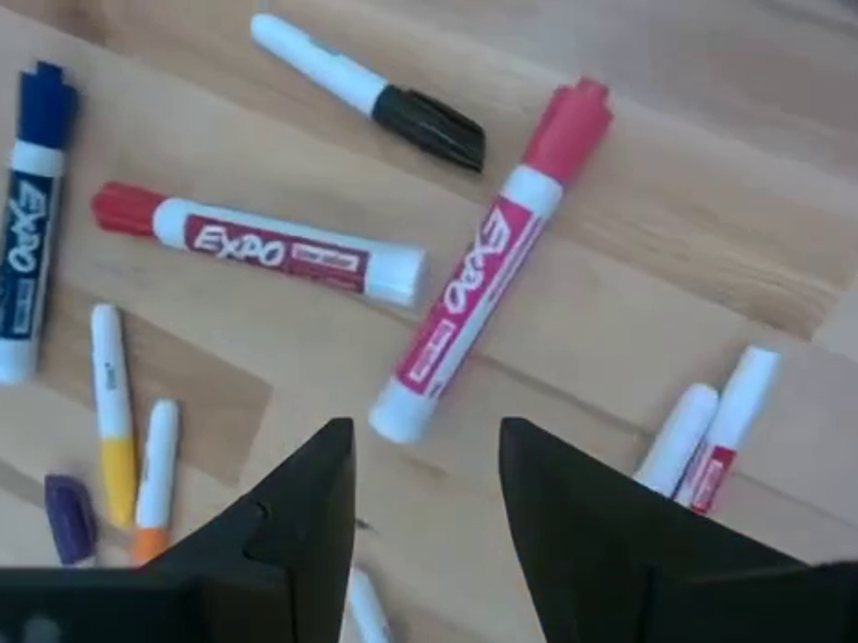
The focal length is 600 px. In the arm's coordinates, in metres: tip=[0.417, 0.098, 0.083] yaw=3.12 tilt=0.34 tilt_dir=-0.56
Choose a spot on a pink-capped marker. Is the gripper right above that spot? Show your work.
Pink-capped marker: at (485, 253)
Spot straight below the gripper: (480, 347)
Offset right in the image ≈ 0.001 m
Offset up in the image ≈ 0.029 m
Image right, in the arm's axes = (cos(yaw), sin(yaw)) = (cos(3.12), sin(3.12)) = (-1.000, 0.022)
Image up, in the arm's axes = (-sin(yaw), cos(yaw)) = (-0.022, -1.000)
Move = offset right × image right + offset up × image up = 0.001 × (-1.000, 0.022) + 0.029 × (-0.022, -1.000) = (-0.002, -0.029) m
New position = tip + move = (0.417, 0.098) + (-0.002, -0.029) = (0.415, 0.069) m
Distance to move = √((-0.002)² + (-0.029)²) = 0.029 m
Lined up (within 0.02 m)? 0.029 ≥ 0.02, so no
